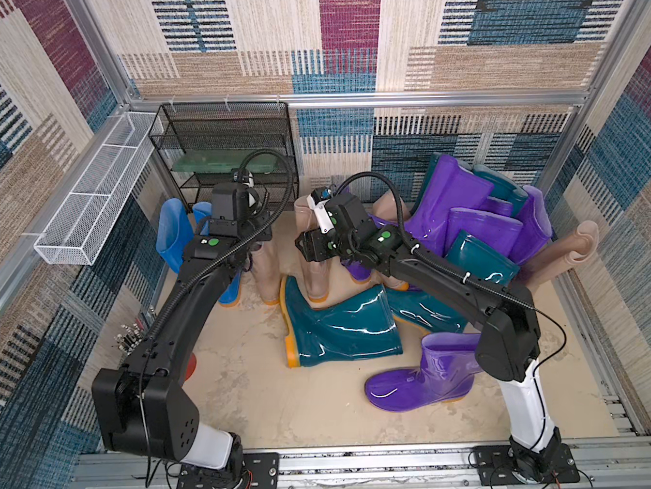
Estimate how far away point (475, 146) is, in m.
1.111
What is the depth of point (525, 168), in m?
1.173
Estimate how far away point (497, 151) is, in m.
1.126
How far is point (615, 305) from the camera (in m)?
0.923
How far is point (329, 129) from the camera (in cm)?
105.3
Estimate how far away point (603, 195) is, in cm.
94.8
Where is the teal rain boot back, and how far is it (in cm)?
(502, 187), 92.5 cm
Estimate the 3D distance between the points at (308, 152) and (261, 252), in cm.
43.8
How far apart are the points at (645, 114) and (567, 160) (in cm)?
29.7
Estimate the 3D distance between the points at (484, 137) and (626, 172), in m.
0.367
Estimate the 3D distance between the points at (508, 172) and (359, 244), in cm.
75.7
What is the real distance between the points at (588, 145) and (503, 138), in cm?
21.7
